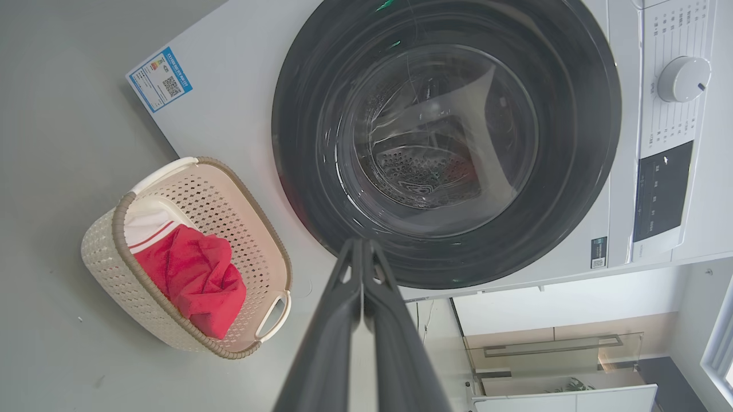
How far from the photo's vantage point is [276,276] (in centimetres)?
45.0

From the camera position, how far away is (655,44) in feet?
0.868

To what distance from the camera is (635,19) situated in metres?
0.257

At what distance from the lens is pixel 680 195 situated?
34.0 centimetres

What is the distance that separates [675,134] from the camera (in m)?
0.305

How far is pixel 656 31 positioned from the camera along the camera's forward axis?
10.21 inches

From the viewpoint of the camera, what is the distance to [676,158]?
318 mm
